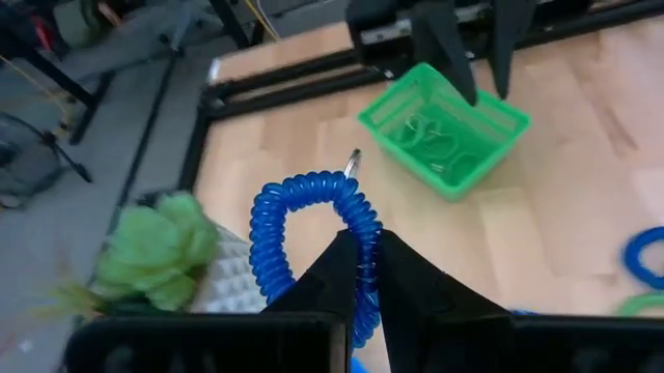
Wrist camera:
Between the point at <23, 85> and the point at <555, 224>, the one more in the foreground is the point at <555, 224>.
Of the point at <125, 52> and the point at <551, 55>, the one sitting further away is the point at <125, 52>.
The estimated depth of the point at <471, 86> from the camera is 0.24m.
The point at <625, 125> has a depth from the camera of 0.35m.
The picture puts the point at <89, 239> at a depth of 1.81m.
The direct distance between the point at <555, 224> and the point at <89, 239> works out to 2.16m.
